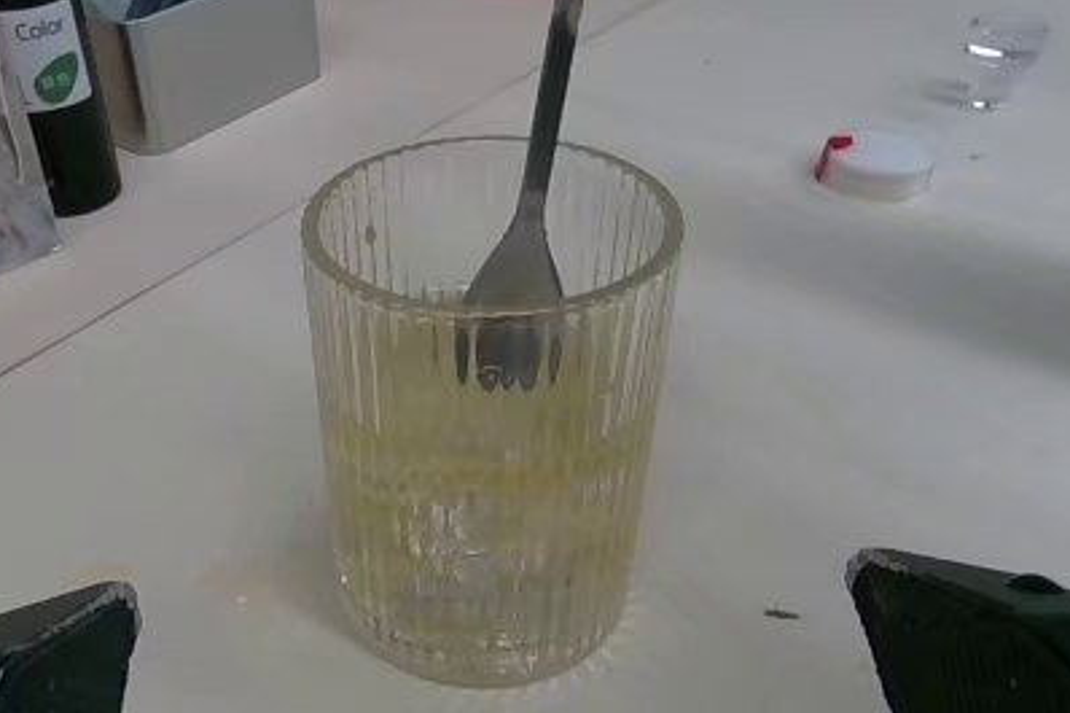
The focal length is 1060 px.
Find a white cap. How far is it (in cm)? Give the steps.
Pixel: (867, 162)
Endpoints: (818, 165), (934, 165)
Span in the image = 934 − 818 = 116 px
True span ≈ 4.0 cm
Depth = focal length × true span ÷ span in the image = 1060 × 4.0 ÷ 116 = 36.6 cm
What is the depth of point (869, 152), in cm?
38.3
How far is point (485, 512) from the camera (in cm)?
20.4
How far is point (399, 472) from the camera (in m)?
0.203
